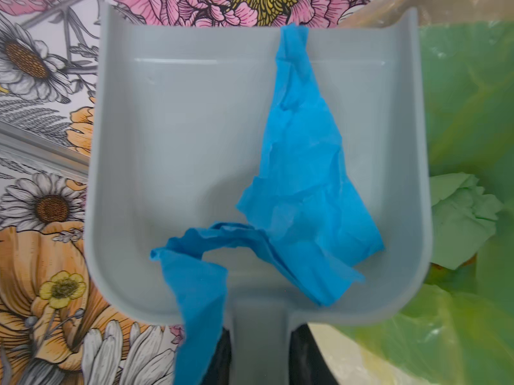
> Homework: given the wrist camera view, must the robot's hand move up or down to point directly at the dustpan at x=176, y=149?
Up
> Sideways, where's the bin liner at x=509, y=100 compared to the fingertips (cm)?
Right by 18 cm
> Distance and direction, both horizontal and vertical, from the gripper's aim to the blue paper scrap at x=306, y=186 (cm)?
Right by 2 cm, then up by 4 cm
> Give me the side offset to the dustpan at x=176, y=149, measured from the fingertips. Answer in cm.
Left by 4 cm
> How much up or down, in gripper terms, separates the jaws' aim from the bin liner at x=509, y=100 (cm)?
Up by 7 cm
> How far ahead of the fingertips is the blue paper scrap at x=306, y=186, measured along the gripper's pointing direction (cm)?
About 2 cm
